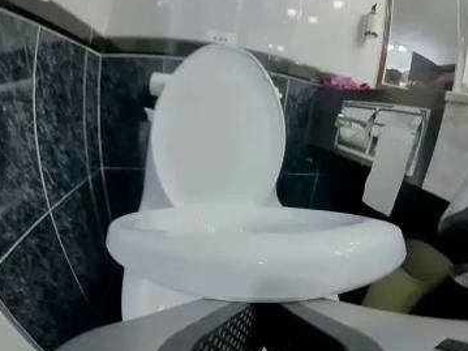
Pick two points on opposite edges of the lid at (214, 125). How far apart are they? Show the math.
True span ≈ 34.7 cm
Opposite edges: (153, 127), (284, 123)
Apparent span = sqrt((284 - 153)^2 + (127 - 123)^2) = 131 px
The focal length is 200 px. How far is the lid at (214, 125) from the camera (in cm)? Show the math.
Depth = focal length * true span / apparent span = 200 * 34.7 / 131 = 53.0 cm
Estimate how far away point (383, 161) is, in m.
0.47
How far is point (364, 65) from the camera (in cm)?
78.9
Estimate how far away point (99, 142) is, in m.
0.58
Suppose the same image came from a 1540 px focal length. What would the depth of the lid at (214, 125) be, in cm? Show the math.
Depth = focal length * true span / apparent span = 1540 * 34.7 / 131 = 407.9 cm
